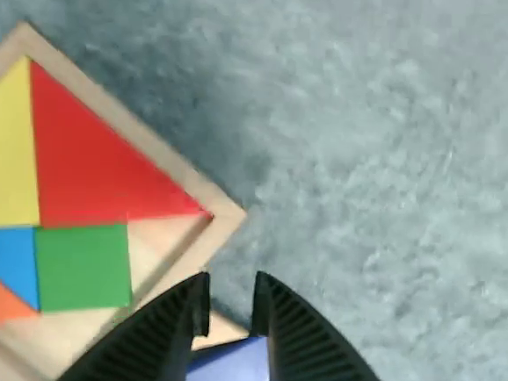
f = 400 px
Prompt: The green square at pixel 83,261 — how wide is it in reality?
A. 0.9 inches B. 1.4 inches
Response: B.

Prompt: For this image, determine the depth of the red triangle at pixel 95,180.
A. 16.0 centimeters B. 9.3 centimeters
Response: A.

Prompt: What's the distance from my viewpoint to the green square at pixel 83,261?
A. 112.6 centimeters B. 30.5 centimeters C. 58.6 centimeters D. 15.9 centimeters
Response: D.

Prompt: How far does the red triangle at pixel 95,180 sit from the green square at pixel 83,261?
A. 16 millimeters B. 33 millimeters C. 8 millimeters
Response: B.

